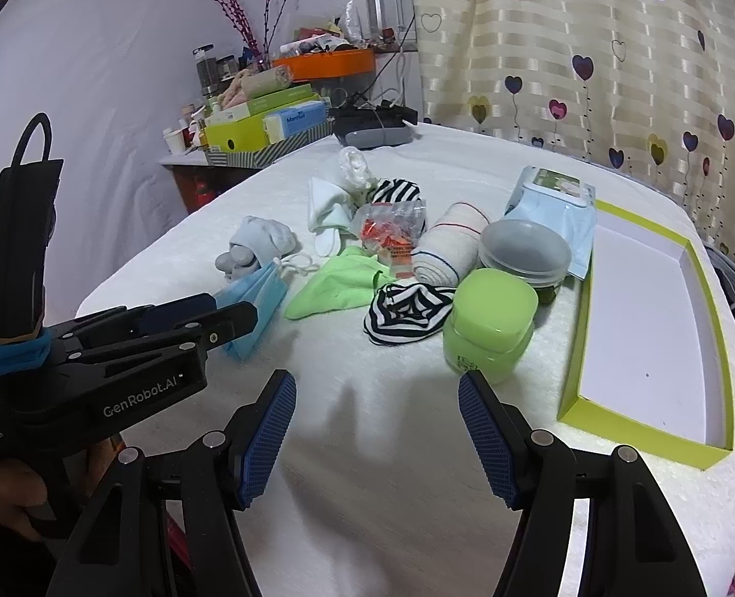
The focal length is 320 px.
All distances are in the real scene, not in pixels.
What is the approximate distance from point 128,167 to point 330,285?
1.11m

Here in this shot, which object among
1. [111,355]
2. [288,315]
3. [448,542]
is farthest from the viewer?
[288,315]

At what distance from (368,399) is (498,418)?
0.403ft

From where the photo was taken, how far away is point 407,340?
21.4cm

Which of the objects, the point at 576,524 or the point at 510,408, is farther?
the point at 576,524

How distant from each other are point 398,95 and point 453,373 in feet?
2.89

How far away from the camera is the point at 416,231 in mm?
276

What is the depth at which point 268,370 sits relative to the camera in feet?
0.71

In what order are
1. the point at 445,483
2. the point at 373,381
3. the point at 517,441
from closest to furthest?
the point at 517,441 → the point at 445,483 → the point at 373,381

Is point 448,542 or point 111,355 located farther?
point 448,542

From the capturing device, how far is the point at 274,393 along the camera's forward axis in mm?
99

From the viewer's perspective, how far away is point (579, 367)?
0.524ft

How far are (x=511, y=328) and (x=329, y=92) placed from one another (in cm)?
88.6

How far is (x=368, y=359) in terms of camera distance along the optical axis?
0.22 meters

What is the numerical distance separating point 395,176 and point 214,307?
1.081 ft

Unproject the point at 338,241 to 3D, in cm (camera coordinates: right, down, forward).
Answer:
(-2.8, -5.5, 30.0)

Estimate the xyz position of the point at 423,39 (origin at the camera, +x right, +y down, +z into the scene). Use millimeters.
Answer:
(123, -583, 523)

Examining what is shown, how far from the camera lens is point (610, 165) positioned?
522 millimetres

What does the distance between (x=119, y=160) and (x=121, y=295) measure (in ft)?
2.91

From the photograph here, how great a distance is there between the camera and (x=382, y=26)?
701mm

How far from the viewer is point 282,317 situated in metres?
0.26

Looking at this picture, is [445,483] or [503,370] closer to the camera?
[445,483]

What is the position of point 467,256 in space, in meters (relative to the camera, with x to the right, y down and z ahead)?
(0.077, -0.033, 0.235)
